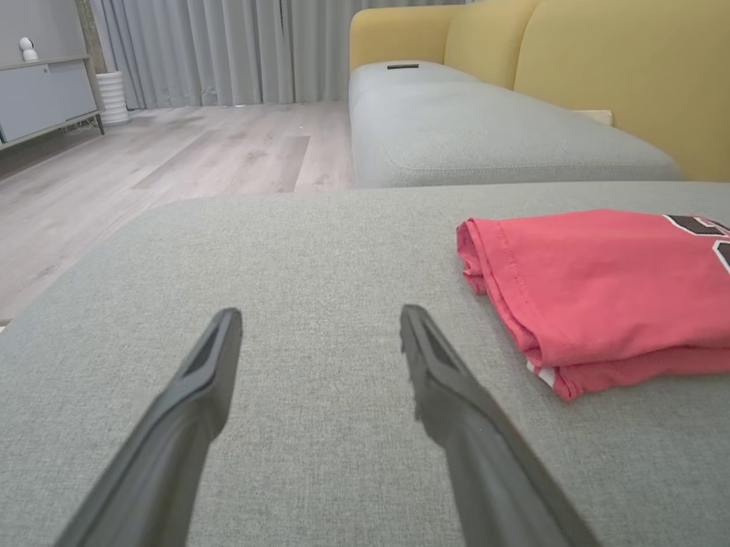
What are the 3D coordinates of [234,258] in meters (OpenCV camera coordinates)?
(-0.119, -0.014, 0.356)

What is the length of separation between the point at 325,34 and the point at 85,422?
12.935 feet

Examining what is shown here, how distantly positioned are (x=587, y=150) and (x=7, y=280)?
145.4 cm

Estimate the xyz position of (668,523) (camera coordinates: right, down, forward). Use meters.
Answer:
(0.139, 0.115, 0.189)

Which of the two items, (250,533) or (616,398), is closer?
(250,533)

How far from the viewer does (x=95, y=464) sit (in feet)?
0.639

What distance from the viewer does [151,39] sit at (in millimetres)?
3373

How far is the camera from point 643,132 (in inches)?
37.29

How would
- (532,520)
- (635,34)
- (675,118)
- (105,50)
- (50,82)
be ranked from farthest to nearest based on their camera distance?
(105,50) > (50,82) > (635,34) > (675,118) > (532,520)

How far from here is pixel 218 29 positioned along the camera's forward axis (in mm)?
3387

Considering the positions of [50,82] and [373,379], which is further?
[50,82]

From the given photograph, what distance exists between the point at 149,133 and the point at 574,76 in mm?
2591

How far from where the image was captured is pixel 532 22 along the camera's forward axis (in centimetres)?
153.4

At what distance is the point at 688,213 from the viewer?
422 mm

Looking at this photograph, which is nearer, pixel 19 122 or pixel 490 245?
pixel 490 245

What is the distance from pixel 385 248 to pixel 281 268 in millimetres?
94

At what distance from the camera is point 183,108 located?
352.7cm

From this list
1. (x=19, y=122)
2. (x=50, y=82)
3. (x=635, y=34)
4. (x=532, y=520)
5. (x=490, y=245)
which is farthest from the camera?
(x=50, y=82)

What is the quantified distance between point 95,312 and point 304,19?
151.54 inches

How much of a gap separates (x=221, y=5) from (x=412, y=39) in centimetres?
180.5

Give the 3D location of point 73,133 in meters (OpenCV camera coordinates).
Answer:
(-2.185, -1.062, 2.772)

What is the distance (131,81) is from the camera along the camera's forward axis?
351.8cm

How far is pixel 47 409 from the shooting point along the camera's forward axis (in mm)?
220
